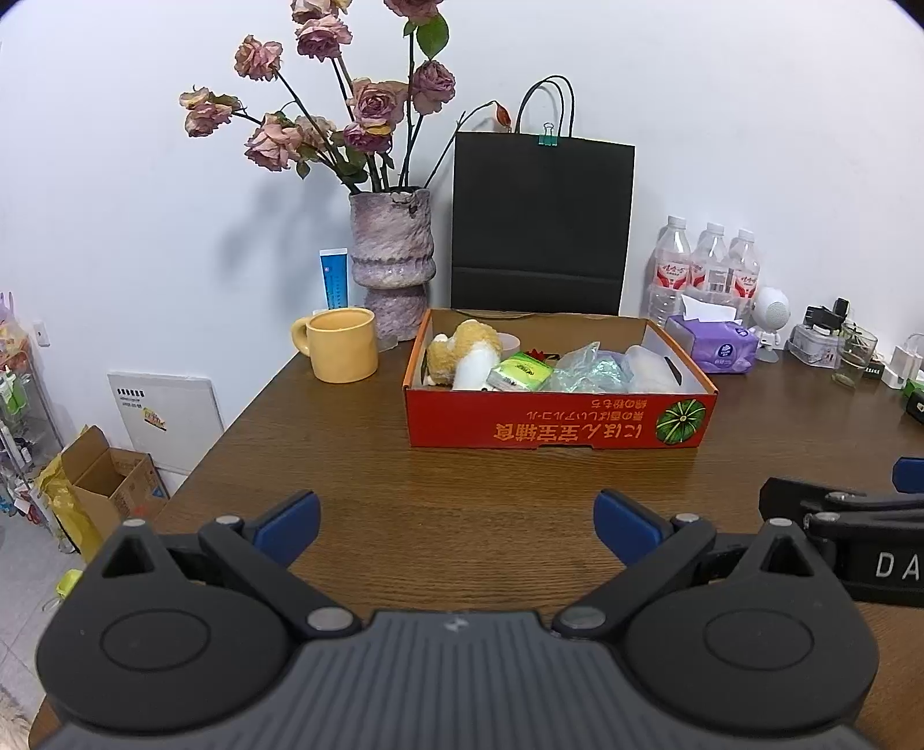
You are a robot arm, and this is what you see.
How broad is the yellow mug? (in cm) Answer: 9.3 centimeters
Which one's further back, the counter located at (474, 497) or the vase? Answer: The vase
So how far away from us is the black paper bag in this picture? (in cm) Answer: 56.8 centimeters
